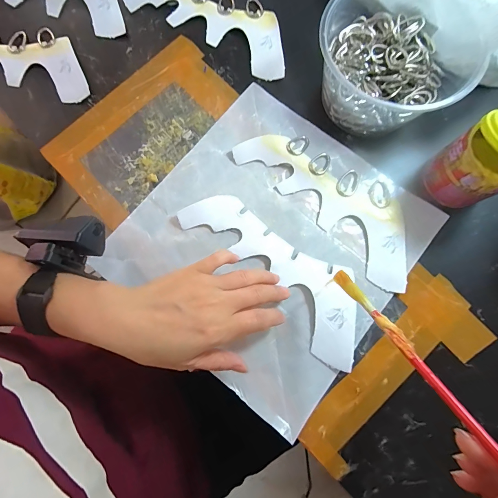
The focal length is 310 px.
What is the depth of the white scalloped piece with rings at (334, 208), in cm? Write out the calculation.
Edges: (238, 144), (405, 290)
Actual size: about 23.6 cm
Size in pixels = sqrt((405 - 238)^2 + (290 - 144)^2) = 222 px
Distance = focal length * actual size / size in pixels = 310 * 23.6 / 222 = 33.0 cm
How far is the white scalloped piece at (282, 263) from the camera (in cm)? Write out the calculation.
Edges: (185, 206), (352, 366)
Actual size: about 23.4 cm
Size in pixels = sqrt((352 - 185)^2 + (366 - 206)^2) = 231 px
Distance = focal length * actual size / size in pixels = 310 * 23.4 / 231 = 31.4 cm
